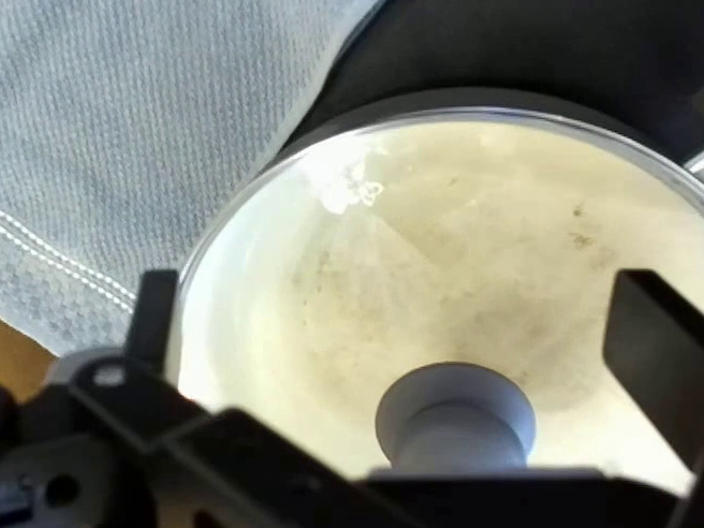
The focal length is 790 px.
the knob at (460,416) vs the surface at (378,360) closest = The knob at (460,416)
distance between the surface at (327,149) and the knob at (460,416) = 11.9 centimetres
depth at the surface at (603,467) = 48.2 centimetres
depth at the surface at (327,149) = 32.4 centimetres
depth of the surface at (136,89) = 38.6 centimetres
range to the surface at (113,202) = 41.5 centimetres
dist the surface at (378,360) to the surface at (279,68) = 17.5 centimetres
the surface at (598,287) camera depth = 41.9 centimetres
